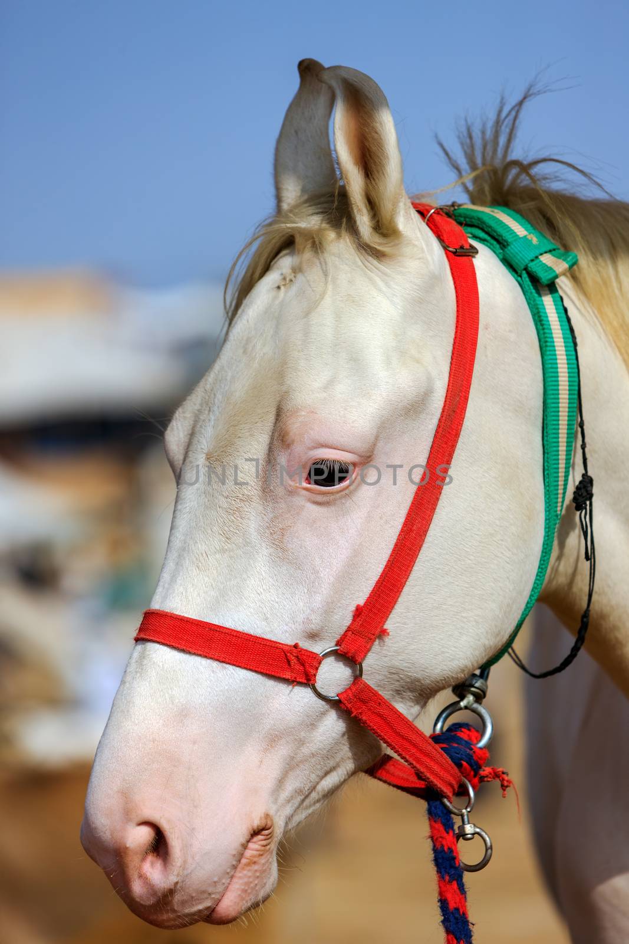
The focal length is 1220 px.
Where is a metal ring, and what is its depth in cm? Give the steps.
Pixel: (325, 656)
Edges: (322, 701), (344, 655)
Apparent size = √((344 − 322)² + (701 − 655)²) = 51 px
Physical size ≈ 3.7 cm
Distance = focal length × physical size ÷ apparent size = 1220 × 3.7 ÷ 51 = 88.5 cm
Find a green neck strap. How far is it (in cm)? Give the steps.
Pixel: (555, 352)
Edges: (509, 646), (520, 216)
Apparent size = √((520 − 509)² + (646 − 216)²) = 430 px
Physical size ≈ 34.8 cm
Distance = focal length × physical size ÷ apparent size = 1220 × 34.8 ÷ 430 = 98.7 cm
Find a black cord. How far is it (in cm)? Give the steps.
Pixel: (588, 534)
Edges: (562, 300), (562, 670)
Apparent size = 670 − 300 = 370 px
Physical size ≈ 30.0 cm
Distance = focal length × physical size ÷ apparent size = 1220 × 30.0 ÷ 370 = 98.9 cm
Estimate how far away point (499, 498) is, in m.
0.939
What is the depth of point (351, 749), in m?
0.932
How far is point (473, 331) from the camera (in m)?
0.948
